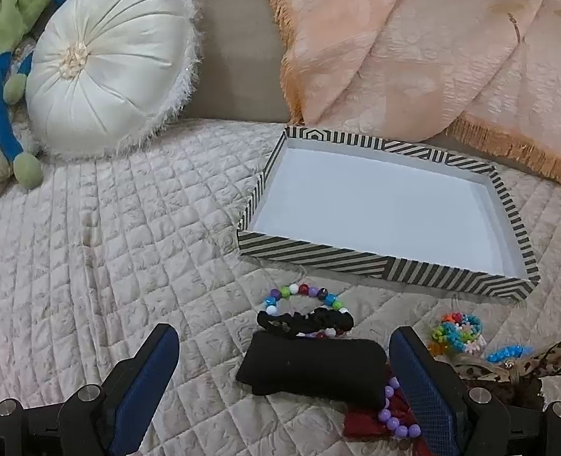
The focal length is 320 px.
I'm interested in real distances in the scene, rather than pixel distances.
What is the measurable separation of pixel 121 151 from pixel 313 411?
1.596 ft

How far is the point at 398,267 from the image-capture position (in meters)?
0.29

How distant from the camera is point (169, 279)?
30.9cm

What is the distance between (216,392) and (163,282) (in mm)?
131

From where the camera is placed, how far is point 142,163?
1.563 ft

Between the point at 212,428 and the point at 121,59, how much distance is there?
0.52 m

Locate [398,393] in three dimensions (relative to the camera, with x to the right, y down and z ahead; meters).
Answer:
(0.088, 0.121, 0.201)

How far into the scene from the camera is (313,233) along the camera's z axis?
350 millimetres

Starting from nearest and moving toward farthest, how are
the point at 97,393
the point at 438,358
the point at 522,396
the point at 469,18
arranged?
the point at 97,393 < the point at 522,396 < the point at 438,358 < the point at 469,18

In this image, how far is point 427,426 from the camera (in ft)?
0.23

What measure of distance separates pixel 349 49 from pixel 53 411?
53.3 cm

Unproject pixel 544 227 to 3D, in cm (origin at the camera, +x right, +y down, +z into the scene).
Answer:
(40.7, -1.1, 36.6)

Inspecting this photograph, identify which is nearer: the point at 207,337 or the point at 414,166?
the point at 207,337

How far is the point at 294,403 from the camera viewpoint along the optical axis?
21.7 cm

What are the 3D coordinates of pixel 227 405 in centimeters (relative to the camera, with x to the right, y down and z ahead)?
(-4.2, 13.5, 21.5)

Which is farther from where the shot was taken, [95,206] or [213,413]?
[95,206]

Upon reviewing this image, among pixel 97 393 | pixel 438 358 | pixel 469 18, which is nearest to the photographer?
pixel 97 393

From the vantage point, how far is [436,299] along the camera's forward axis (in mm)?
289

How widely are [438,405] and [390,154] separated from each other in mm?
430

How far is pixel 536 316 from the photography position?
262 millimetres

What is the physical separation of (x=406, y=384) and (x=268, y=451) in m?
0.16

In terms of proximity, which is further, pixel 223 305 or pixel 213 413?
pixel 223 305

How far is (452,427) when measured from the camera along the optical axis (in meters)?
0.06
